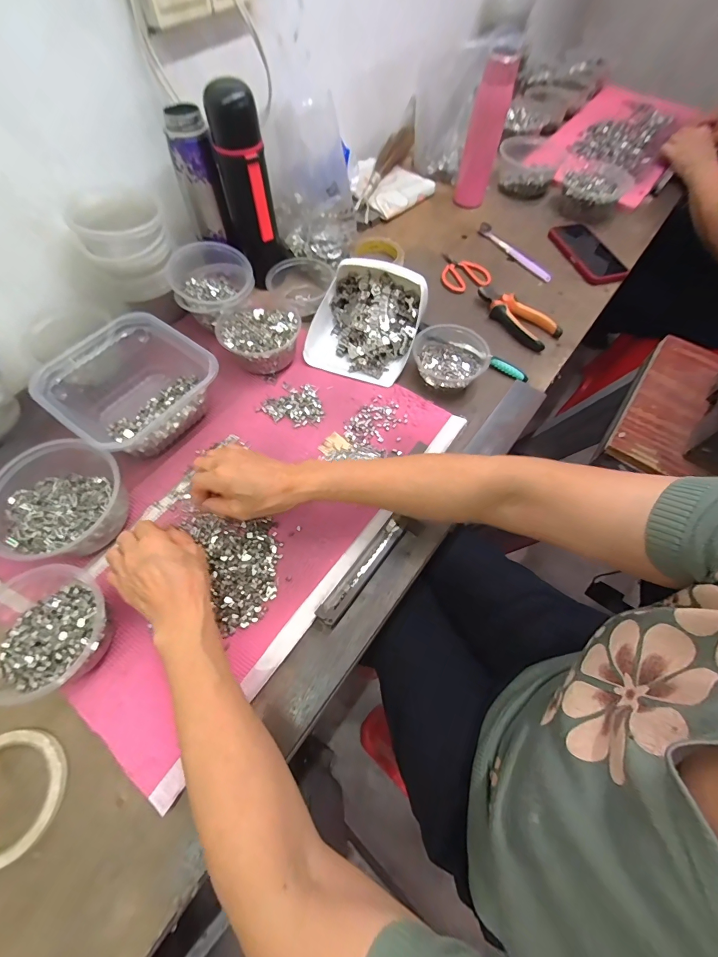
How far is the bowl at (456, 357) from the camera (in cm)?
56.6
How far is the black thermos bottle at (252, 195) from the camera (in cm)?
55.8
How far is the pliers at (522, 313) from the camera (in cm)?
62.8
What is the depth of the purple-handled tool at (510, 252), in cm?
72.9
